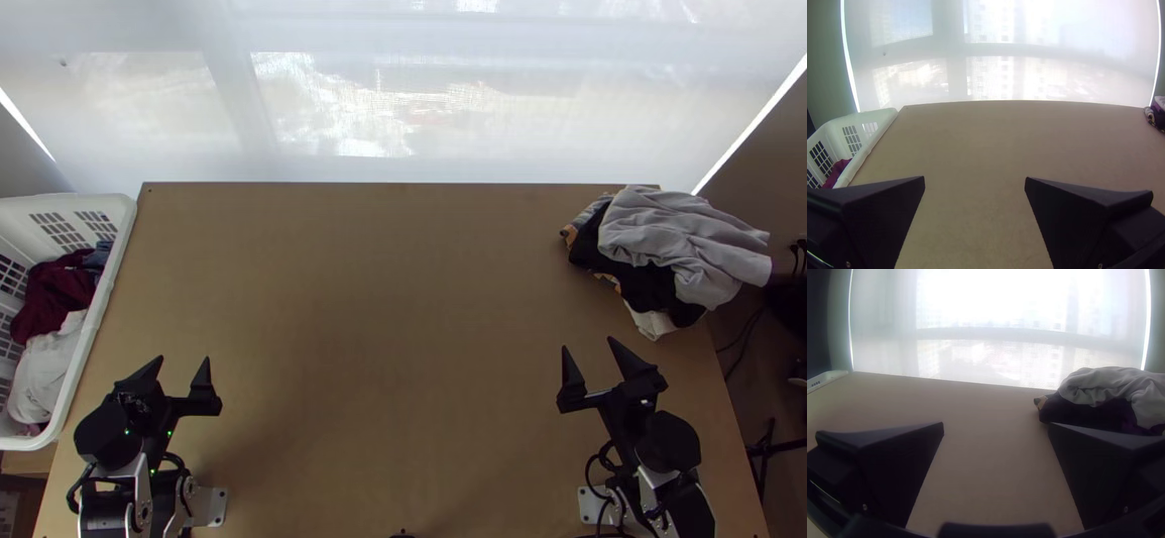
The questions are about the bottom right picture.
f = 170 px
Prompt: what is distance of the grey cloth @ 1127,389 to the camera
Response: The grey cloth @ 1127,389 sits about 21.1 centimeters away.

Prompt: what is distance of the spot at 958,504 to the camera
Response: The spot at 958,504 sits about 19.3 centimeters away.

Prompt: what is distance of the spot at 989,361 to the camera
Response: The spot at 989,361 sits about 77.0 centimeters away.

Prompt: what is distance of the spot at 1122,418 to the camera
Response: The spot at 1122,418 sits about 21.2 centimeters away.

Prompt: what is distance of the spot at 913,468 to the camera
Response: The spot at 913,468 sits about 7.2 centimeters away.

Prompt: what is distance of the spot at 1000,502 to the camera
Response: The spot at 1000,502 sits about 19.6 centimeters away.

